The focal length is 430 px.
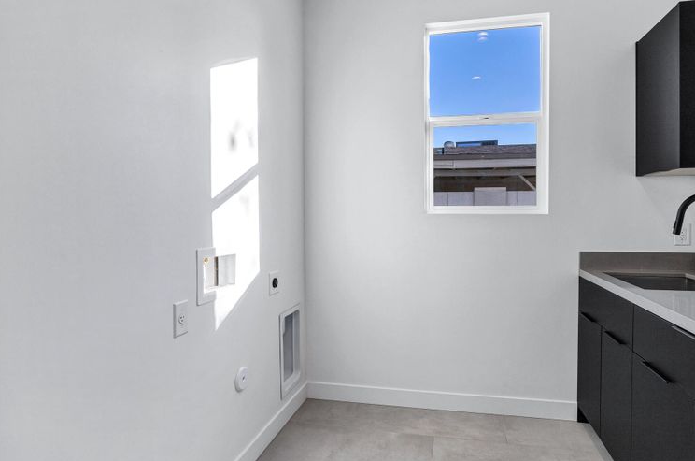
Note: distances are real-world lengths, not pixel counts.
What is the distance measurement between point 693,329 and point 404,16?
236cm

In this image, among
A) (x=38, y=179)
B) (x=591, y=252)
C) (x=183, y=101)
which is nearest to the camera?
(x=38, y=179)

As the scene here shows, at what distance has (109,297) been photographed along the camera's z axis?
1.34 metres

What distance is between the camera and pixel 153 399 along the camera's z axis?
154 centimetres

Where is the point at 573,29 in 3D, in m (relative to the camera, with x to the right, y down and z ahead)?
(1.36, -1.21, 2.49)

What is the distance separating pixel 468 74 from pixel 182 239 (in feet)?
6.84

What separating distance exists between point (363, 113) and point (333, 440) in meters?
2.01

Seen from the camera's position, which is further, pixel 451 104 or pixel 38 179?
pixel 451 104

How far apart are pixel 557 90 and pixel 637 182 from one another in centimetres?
73

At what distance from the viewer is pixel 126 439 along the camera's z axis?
1420 millimetres

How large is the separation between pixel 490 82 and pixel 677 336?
6.17 ft

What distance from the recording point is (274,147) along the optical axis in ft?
8.25

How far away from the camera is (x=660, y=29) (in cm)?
209

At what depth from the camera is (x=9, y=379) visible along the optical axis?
1.06 meters

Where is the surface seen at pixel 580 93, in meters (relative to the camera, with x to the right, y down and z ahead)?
(1.41, -0.83, 2.50)

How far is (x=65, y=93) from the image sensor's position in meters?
1.17

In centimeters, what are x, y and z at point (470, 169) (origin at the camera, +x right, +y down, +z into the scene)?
(81, -40, 279)

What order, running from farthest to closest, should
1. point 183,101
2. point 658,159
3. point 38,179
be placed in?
1. point 658,159
2. point 183,101
3. point 38,179

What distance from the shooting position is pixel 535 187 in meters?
2.69

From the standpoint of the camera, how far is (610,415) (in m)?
2.06

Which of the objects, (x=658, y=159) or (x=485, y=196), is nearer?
(x=658, y=159)

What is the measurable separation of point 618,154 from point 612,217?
1.23 feet

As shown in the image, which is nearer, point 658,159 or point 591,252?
point 658,159
